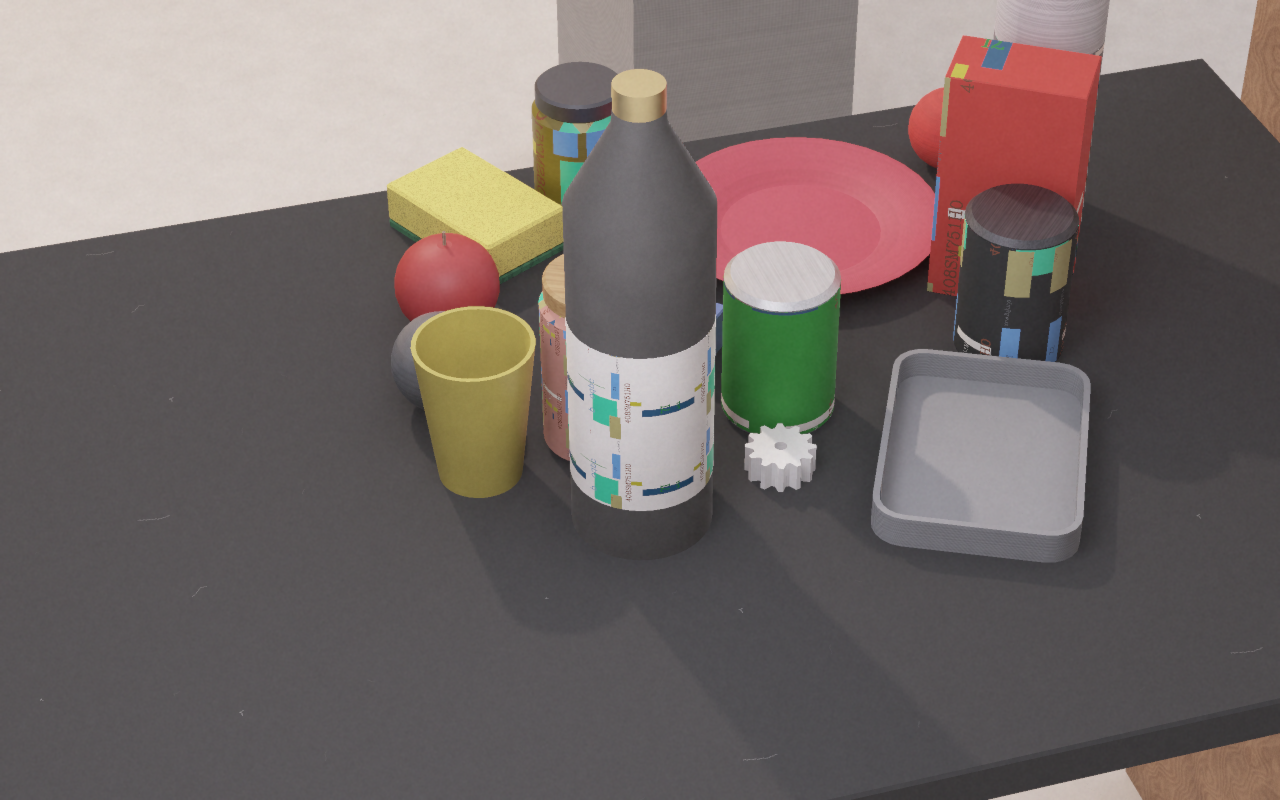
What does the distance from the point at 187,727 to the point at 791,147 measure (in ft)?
2.25

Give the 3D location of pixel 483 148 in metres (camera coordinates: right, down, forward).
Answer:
(-0.220, -0.353, 3.436)

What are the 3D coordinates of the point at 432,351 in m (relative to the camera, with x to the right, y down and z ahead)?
(-0.129, -0.030, 1.526)

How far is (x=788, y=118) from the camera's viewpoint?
3.09 meters

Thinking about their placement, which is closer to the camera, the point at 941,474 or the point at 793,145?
the point at 941,474

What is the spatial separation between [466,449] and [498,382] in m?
0.06

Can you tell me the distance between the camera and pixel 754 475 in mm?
1551

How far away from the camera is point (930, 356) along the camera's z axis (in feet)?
5.32

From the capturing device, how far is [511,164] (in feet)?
11.17

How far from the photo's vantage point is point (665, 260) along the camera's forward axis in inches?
53.51

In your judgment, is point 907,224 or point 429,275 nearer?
point 429,275

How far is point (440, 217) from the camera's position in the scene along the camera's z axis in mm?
1723

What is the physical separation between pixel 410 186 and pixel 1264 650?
68.8cm

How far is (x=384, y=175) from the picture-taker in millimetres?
3384

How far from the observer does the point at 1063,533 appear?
1479 mm

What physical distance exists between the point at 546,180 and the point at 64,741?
1.873 ft

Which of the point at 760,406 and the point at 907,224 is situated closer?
the point at 760,406

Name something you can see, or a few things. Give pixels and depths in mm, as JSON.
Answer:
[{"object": "bottle", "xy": [640, 332], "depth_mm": 1387}, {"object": "gear", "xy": [780, 457], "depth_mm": 1542}]
